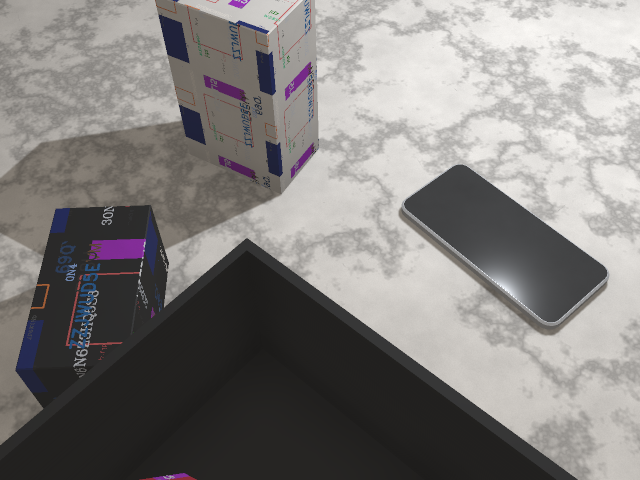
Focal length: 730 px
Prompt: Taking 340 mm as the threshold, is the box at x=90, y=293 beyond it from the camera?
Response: yes

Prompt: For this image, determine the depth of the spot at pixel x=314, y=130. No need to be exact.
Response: 620 mm

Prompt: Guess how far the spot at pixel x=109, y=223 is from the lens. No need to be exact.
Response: 504 mm

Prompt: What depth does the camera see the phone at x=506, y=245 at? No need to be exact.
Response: 566 mm

